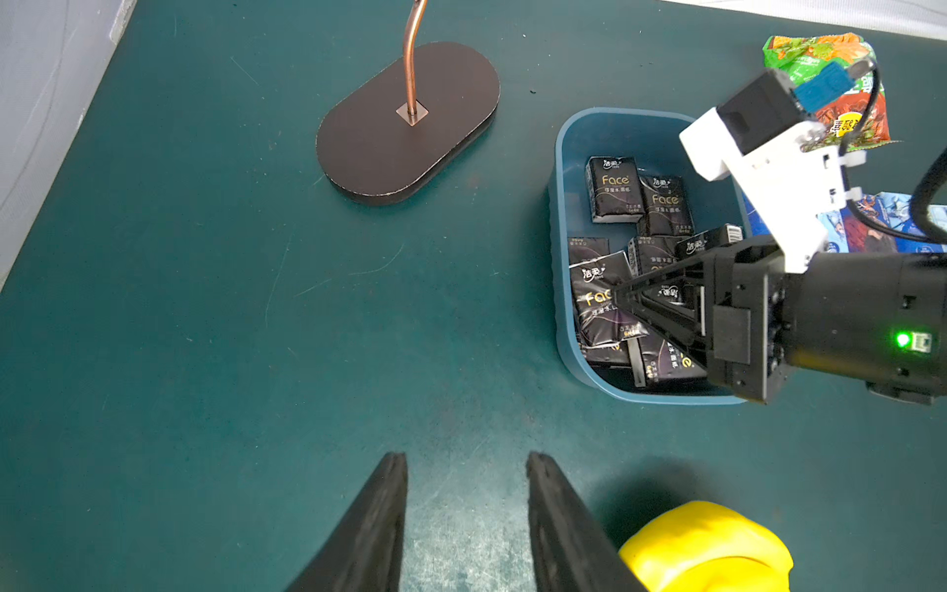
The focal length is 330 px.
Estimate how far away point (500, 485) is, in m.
0.27
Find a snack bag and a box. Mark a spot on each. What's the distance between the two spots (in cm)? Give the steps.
Snack bag: pixel (800, 56), depth ≈ 36.1 cm
Box: pixel (616, 202), depth ≈ 31.8 cm
Difference in the image plane ≈ 27.3 cm
Depth difference = 36.1 − 31.8 = 4.3 cm
Straight-line distance = √(difference in the image plane² + depth difference²) = √(27.3² + 4.3²) = 27.6 cm
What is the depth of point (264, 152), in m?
0.34
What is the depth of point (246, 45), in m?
0.38
